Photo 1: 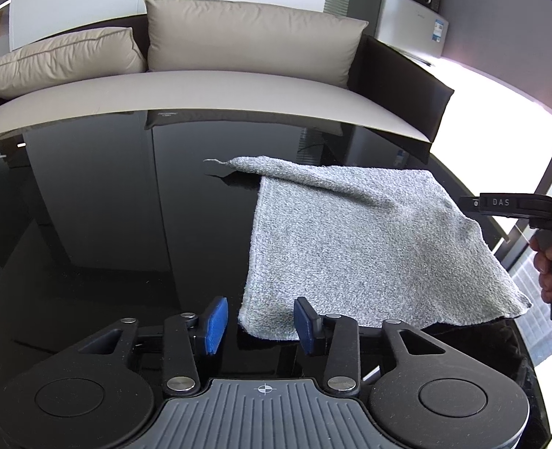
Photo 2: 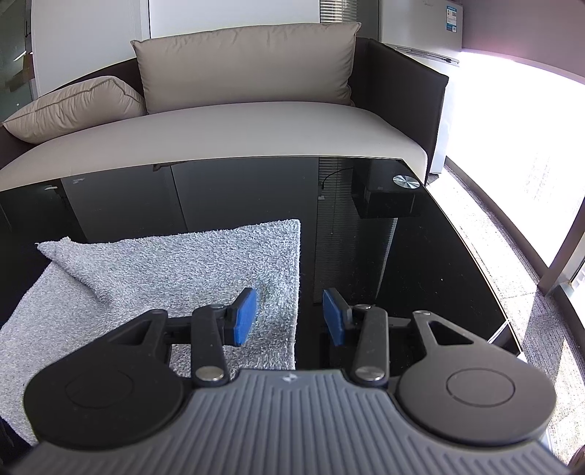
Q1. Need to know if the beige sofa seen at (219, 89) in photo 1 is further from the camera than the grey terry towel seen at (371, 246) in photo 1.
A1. yes

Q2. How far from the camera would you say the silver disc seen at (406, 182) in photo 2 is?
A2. 347 mm

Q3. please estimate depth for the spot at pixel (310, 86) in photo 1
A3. 934 mm

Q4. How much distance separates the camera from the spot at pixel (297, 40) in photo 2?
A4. 865 mm

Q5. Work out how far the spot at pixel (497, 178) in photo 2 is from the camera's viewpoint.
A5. 1015 mm

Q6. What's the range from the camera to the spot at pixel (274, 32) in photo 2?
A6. 861 mm

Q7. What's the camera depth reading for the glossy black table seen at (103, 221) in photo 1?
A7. 217 mm

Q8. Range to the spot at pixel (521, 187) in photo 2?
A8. 839 mm

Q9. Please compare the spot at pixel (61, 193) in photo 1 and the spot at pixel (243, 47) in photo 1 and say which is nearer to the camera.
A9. the spot at pixel (61, 193) in photo 1

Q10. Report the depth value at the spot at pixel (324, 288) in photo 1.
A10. 189 mm

